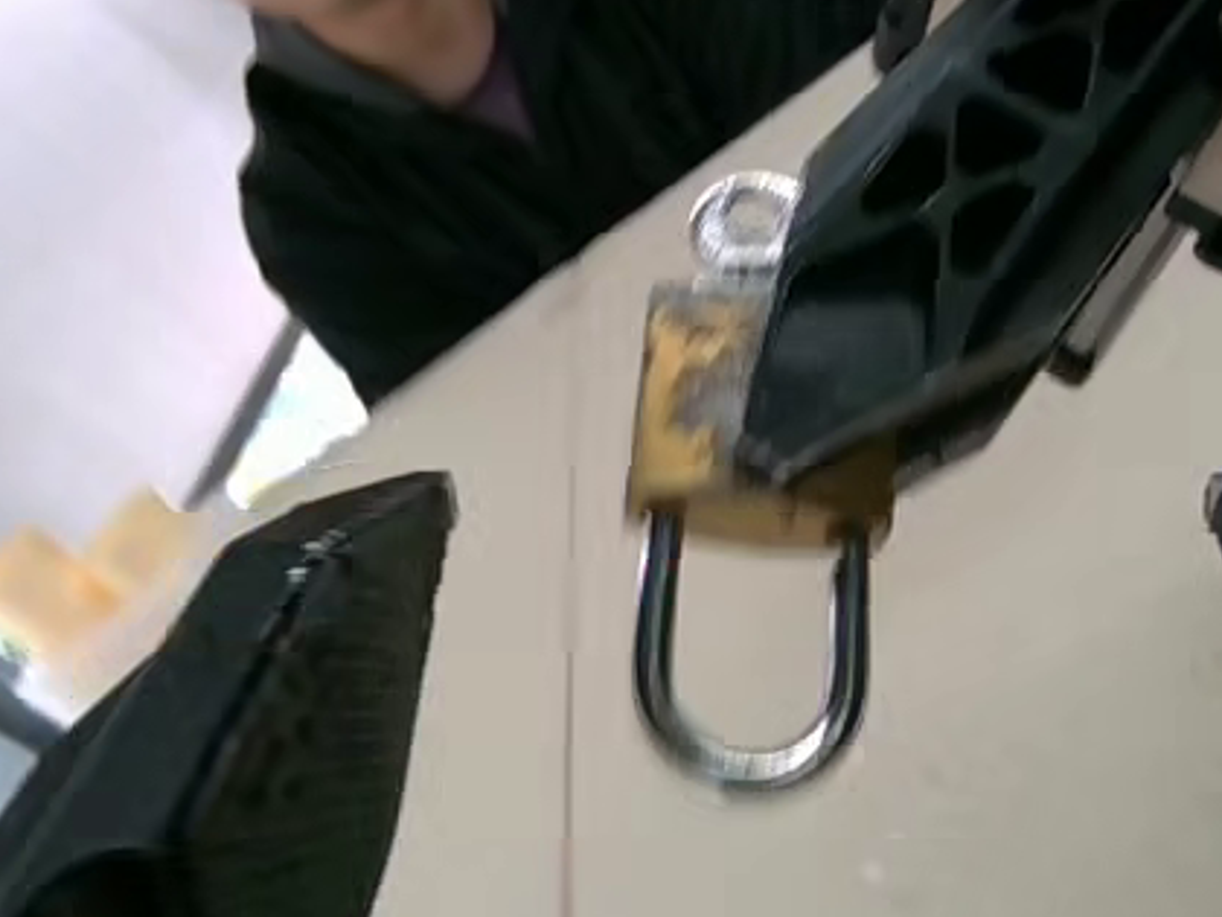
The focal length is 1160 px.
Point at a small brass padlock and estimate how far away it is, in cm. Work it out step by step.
Position in the image: (688, 484)
Endpoints: (629, 480), (891, 480)
Span in the image = 891 − 629 = 262 px
Real span ≈ 2.2 cm
Distance = focal length × real span ÷ span in the image = 1160 × 2.2 ÷ 262 = 9.7 cm
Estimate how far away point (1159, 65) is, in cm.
11.2
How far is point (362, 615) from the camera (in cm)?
7.8
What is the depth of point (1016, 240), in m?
0.101
